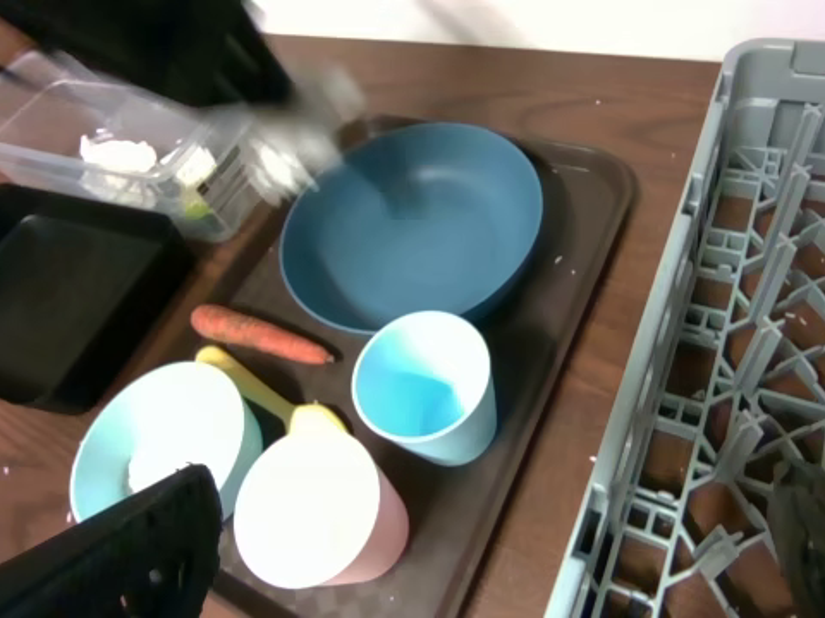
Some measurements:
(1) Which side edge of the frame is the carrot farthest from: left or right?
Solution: right
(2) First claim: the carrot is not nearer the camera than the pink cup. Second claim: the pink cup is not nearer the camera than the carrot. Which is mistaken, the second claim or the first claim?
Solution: the second claim
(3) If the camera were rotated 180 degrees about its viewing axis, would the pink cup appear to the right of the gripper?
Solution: yes
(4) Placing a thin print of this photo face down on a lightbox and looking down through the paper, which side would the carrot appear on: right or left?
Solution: right
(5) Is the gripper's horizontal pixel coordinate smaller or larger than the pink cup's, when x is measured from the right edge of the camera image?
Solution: smaller
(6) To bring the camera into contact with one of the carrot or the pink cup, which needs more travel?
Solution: the carrot
